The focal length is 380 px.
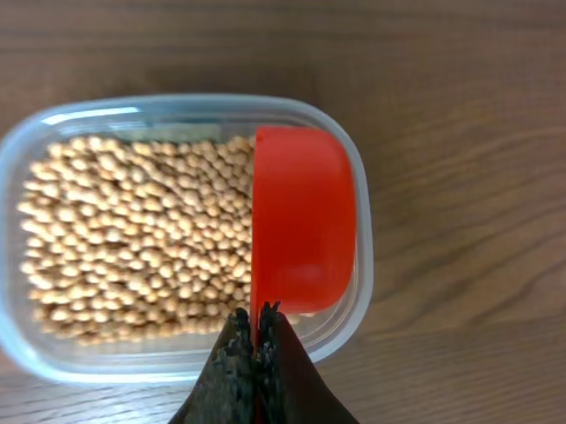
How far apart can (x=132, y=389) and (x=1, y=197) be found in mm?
134

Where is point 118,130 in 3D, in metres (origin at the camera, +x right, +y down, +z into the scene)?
(-0.073, -0.036, 0.162)

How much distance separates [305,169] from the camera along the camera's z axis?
107 mm

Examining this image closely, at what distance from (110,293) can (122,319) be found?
1.3 cm

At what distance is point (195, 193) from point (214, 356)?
0.11 meters

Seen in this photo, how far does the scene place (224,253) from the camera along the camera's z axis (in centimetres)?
18.2

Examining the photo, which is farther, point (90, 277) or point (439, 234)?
point (439, 234)

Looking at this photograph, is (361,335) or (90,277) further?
(361,335)

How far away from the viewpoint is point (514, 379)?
26.1cm

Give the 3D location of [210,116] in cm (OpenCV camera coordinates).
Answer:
(-3.2, -4.2, 16.5)

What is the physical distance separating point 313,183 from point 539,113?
9.67 inches

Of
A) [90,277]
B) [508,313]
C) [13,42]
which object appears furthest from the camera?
[508,313]

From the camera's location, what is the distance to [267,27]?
0.24 metres

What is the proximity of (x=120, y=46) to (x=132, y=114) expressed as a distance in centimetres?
9.8

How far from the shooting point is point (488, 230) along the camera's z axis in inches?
10.41

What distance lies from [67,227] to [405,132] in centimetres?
20.7

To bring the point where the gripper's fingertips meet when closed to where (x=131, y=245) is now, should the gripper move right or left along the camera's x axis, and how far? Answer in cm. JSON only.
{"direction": "left", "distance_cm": 6.0}

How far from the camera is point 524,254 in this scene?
268 millimetres

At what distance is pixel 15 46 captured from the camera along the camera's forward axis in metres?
0.21

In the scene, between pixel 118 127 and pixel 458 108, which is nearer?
pixel 118 127

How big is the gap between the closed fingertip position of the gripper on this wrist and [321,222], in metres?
0.04

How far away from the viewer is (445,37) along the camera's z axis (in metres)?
0.27

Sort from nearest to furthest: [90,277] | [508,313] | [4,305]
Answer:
[4,305]
[90,277]
[508,313]

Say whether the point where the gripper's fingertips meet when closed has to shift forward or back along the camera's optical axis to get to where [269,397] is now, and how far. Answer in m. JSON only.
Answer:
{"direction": "back", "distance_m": 0.032}

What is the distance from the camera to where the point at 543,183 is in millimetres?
274

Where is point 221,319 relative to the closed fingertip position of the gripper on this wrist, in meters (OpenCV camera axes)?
(-0.020, 0.017, 0.085)

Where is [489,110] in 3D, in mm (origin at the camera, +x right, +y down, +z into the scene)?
(138, -69, 270)
